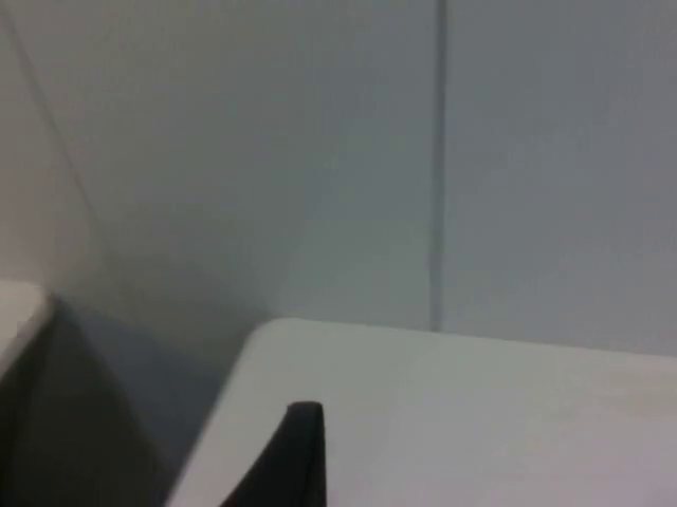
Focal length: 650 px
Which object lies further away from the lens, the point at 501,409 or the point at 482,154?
point at 501,409

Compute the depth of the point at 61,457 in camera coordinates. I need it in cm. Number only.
121.0

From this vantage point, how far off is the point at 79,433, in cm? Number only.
114.6

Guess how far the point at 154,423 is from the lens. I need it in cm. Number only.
106.7

